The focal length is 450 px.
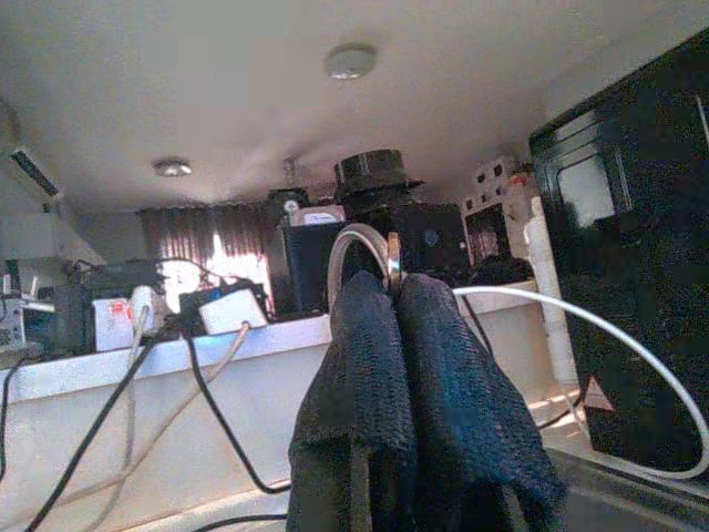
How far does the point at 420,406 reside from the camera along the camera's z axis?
0.212 feet

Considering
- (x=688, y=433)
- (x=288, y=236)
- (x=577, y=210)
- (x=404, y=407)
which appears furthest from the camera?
(x=288, y=236)

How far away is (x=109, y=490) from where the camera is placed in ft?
1.608

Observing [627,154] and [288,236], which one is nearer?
[627,154]

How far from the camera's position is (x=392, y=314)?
0.262 feet

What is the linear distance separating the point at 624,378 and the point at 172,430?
1.799 ft

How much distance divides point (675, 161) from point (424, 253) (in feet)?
1.261

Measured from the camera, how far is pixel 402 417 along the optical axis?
6.0 centimetres

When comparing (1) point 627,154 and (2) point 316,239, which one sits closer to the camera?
(1) point 627,154

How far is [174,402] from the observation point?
0.526m

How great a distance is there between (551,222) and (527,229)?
0.208 ft

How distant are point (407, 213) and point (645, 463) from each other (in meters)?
0.476

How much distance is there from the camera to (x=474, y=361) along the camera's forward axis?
68 mm

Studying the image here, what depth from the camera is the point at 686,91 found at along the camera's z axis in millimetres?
431

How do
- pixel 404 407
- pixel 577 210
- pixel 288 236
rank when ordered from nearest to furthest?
pixel 404 407
pixel 577 210
pixel 288 236

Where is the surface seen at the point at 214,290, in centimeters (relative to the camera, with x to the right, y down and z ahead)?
(-17.7, 2.6, 54.8)

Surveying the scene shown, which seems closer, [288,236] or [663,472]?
[663,472]

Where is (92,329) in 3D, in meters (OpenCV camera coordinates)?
(-0.330, 0.074, 0.552)

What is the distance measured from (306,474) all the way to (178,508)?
1.864ft

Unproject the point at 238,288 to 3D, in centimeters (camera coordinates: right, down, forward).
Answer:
(-14.5, 2.3, 54.2)

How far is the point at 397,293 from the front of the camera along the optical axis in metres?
0.095

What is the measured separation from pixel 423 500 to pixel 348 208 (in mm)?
783

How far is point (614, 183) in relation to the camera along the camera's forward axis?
1.693 ft
